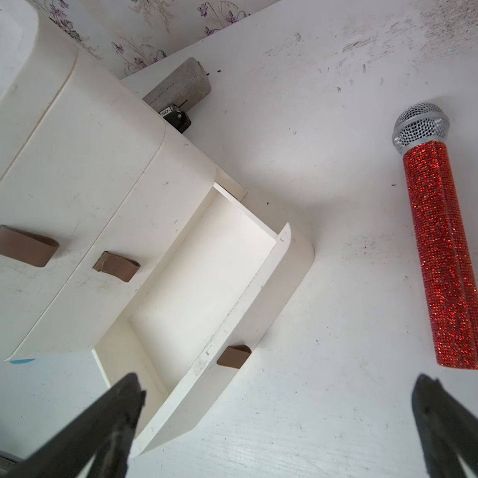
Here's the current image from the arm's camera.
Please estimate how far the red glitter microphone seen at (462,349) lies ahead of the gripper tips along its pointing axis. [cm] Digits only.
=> 9.0
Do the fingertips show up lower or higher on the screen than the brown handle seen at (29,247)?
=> lower
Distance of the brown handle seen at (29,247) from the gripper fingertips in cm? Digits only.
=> 22.0
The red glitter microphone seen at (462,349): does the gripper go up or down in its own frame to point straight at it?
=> down
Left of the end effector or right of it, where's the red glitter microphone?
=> right
